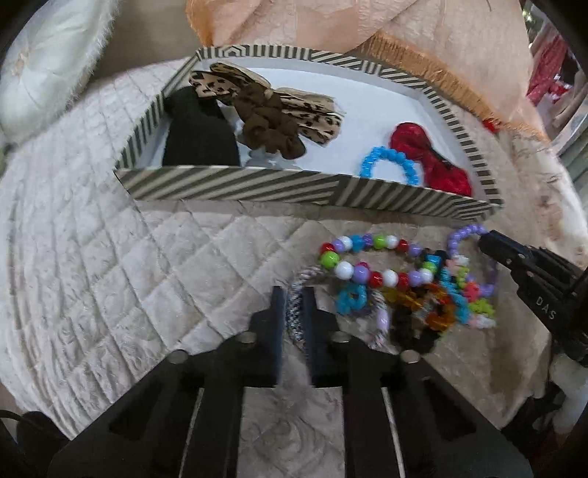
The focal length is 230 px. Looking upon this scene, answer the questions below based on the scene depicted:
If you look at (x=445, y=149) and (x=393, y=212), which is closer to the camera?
(x=393, y=212)

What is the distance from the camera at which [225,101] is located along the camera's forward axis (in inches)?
5.90

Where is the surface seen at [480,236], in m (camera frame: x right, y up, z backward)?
(0.175, 0.004, -0.155)

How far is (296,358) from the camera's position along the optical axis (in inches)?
4.39

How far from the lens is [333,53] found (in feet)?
0.71

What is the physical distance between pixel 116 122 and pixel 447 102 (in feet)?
1.81

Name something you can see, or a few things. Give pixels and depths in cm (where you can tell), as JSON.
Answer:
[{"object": "blue bead bracelet", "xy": [390, 166]}, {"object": "brown scrunchie", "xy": [268, 125], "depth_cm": 14.0}, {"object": "silvery braided bracelet", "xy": [296, 316]}, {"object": "striped tray", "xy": [235, 186], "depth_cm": 13.1}]

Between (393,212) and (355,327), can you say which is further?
(393,212)

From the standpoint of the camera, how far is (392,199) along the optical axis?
0.475ft

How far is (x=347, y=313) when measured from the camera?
123mm

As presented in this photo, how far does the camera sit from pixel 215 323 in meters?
0.12

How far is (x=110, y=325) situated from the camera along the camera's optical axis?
10.1 centimetres

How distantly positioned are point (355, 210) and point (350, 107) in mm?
139

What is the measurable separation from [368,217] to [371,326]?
0.08 meters

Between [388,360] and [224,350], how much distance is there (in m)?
0.06

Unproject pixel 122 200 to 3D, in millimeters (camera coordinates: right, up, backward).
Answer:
(-132, 32, -140)

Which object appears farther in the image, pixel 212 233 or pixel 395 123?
pixel 395 123

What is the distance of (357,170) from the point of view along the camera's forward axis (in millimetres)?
174
